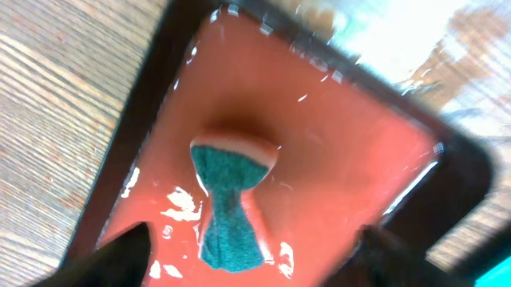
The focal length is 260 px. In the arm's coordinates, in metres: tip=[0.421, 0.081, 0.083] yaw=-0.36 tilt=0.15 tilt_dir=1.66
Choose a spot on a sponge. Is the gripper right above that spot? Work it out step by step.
Sponge: at (233, 156)
Where the gripper would land: (261, 169)
Gap right in the image ≈ -0.017 m
Gap up in the image ≈ 0.008 m
Image right, in the arm's axes = (cos(yaw), sin(yaw)) = (cos(-0.36), sin(-0.36)) = (0.936, -0.352)
Image up, in the arm's axes = (-sin(yaw), cos(yaw)) = (0.352, 0.936)
Move = gap right * image right + gap up * image up = -0.017 * (0.936, -0.352) + 0.008 * (0.352, 0.936) = (-0.013, 0.013) m
Target = tip + move = (0.421, 0.081) + (-0.013, 0.013) = (0.408, 0.094) m
Length of the move = sqrt((-0.013)^2 + 0.013^2) = 0.018 m
Lined up (within 0.02 m)? 0.018 < 0.02, so yes
